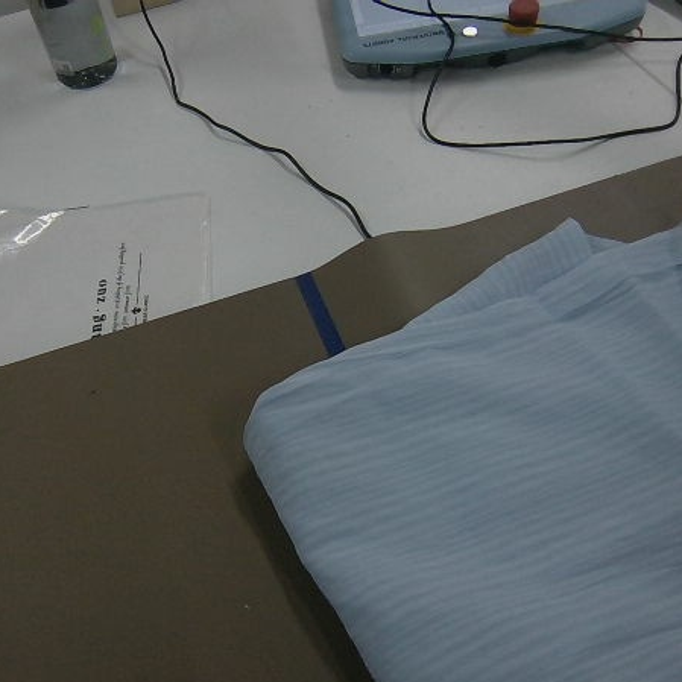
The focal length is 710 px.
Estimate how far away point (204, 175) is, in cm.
65.6
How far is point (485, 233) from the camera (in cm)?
42.7
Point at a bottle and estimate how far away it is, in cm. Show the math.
Pixel: (73, 31)
Endpoints: (46, 48), (105, 28)
Size in pixels = sqrt((105 - 46)^2 + (48 - 28)^2) = 62 px
Real size: about 6.5 cm
Distance from the camera = focal length * real size / size in pixels = 710 * 6.5 / 62 = 74.4 cm
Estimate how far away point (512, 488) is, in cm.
31.5
